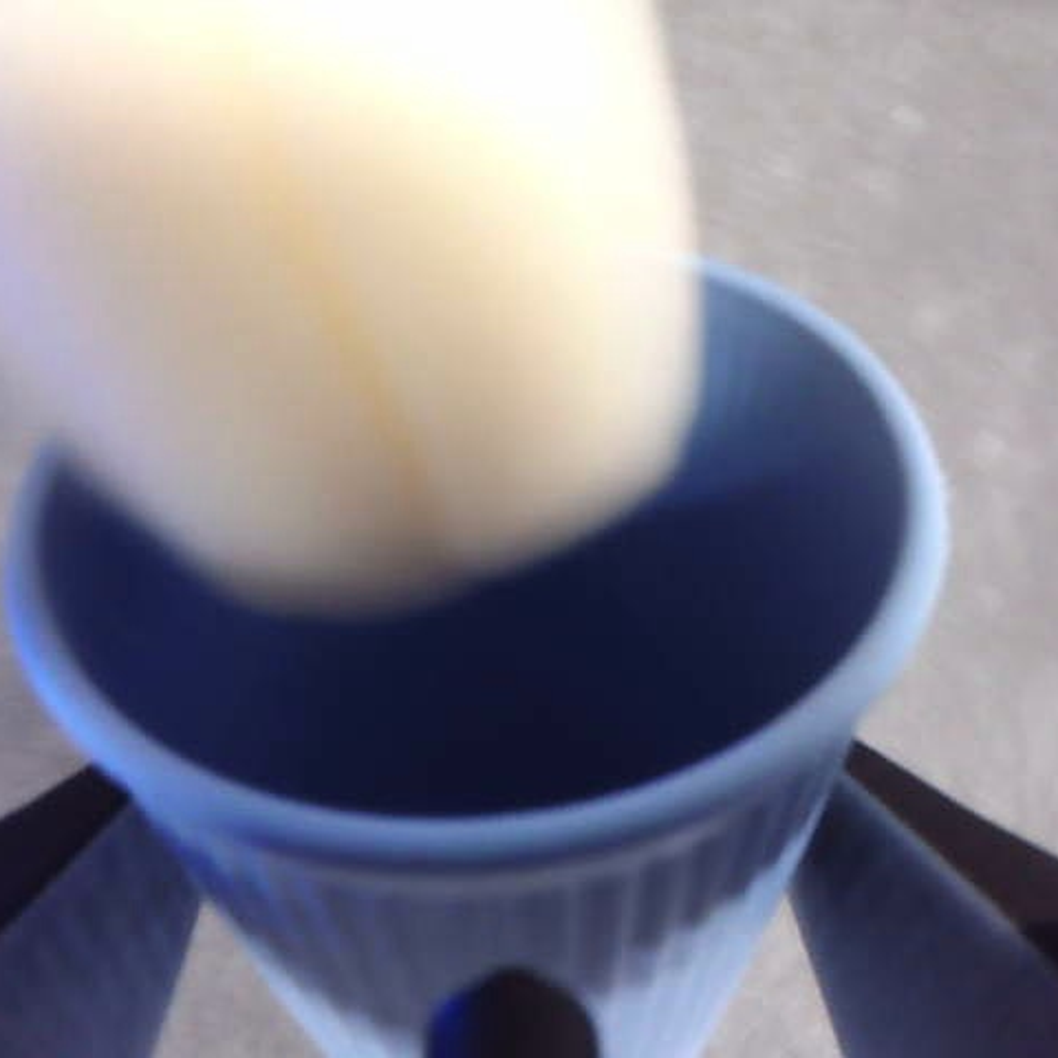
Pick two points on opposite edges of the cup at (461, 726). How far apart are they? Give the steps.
True size ≈ 5.6 cm
Edges: (149, 816), (935, 591)
Apparent size = √((935 − 149)² + (816 − 591)²) = 818 px
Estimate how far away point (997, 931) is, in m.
0.080
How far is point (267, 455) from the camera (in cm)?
11.4
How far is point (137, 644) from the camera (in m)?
0.093
